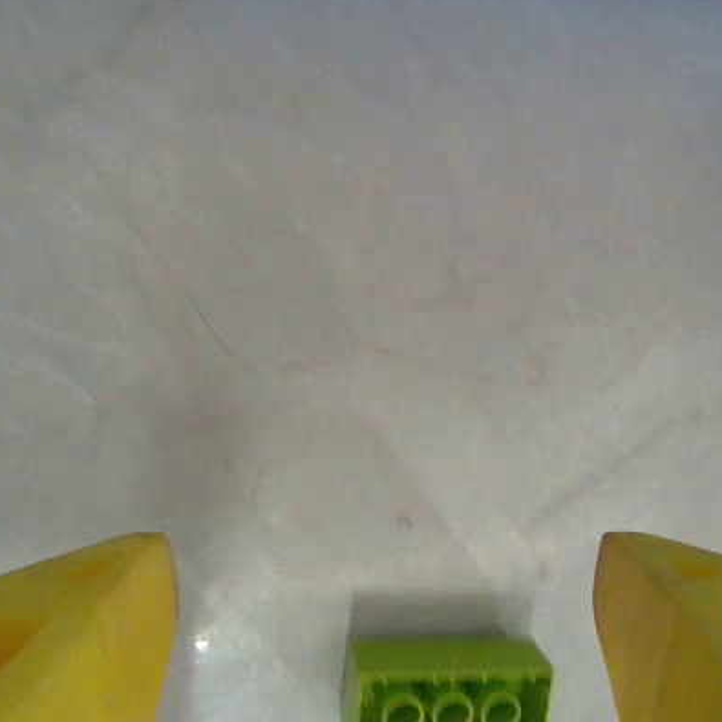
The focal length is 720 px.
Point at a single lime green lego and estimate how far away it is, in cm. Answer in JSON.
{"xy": [448, 686], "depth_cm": 22.3}
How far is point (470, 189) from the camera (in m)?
0.227
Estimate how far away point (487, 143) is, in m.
0.227
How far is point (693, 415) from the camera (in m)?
0.253
